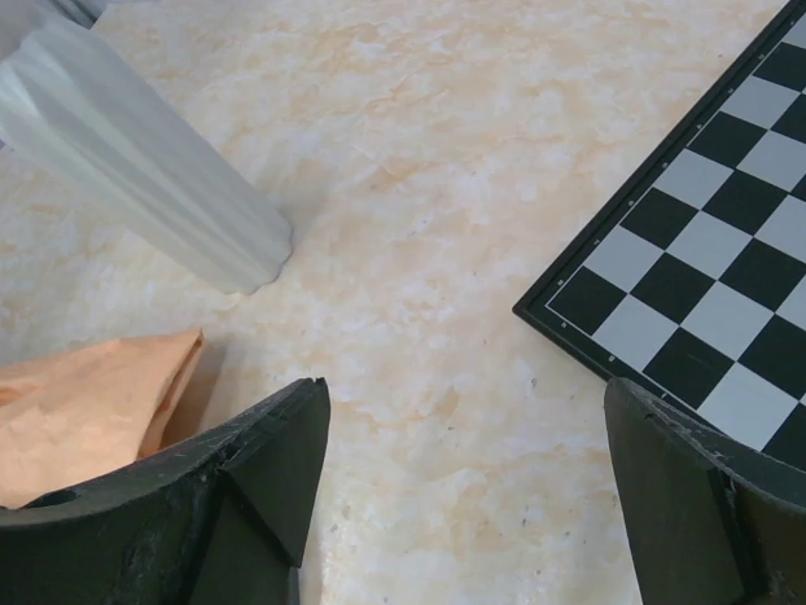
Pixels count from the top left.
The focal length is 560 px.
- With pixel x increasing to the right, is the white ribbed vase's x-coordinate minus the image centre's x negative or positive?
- Negative.
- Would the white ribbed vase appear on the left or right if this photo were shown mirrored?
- Right.
